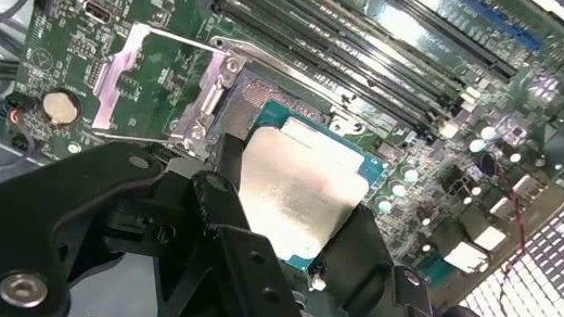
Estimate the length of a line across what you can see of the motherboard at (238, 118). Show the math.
True size: about 31.6 cm
Edge pixels: (14, 118), (551, 118)
Apparent size = 551 - 14 = 537 px
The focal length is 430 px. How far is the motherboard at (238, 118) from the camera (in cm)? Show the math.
Depth = focal length * true size / apparent size = 430 * 31.6 / 537 = 25.3 cm
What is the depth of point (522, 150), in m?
0.26
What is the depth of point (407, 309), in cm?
10.0
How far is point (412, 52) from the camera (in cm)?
23.5
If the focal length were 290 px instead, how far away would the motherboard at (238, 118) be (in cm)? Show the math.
Depth = focal length * true size / apparent size = 290 * 31.6 / 537 = 17.1 cm
